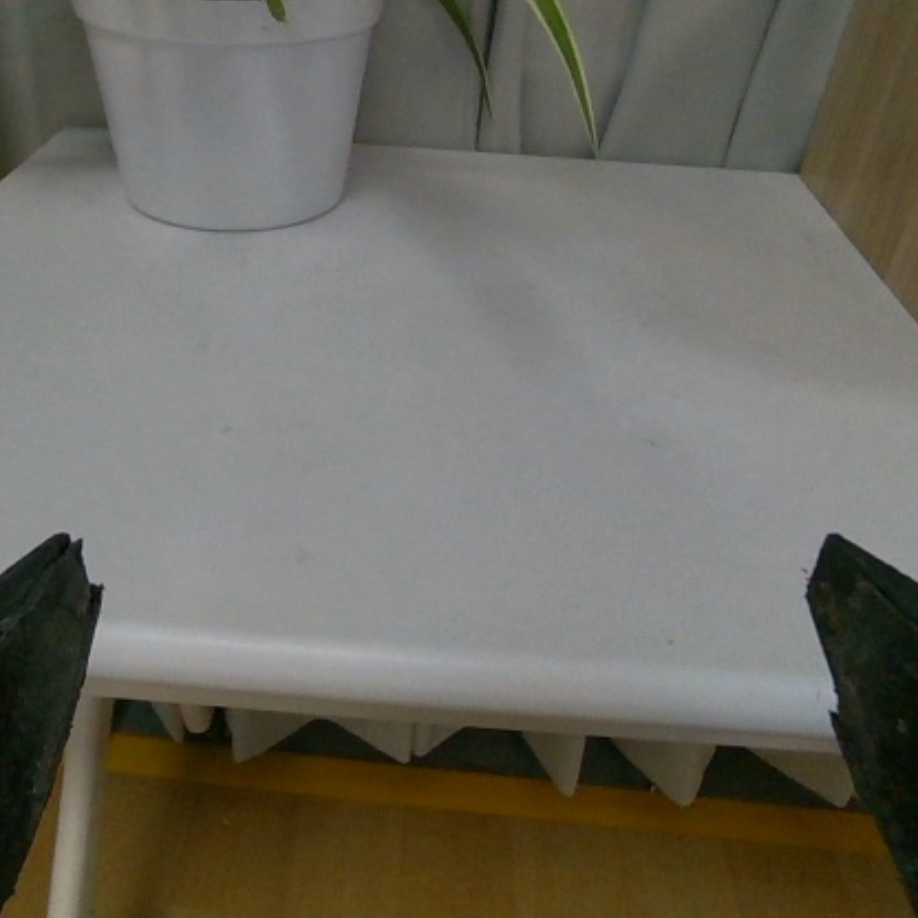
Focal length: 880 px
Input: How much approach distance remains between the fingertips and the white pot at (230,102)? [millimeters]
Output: 410 mm.
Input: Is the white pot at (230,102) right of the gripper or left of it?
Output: Left.
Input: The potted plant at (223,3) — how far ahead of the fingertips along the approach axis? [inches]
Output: 15.4 in.
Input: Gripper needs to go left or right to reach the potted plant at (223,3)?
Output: Left.
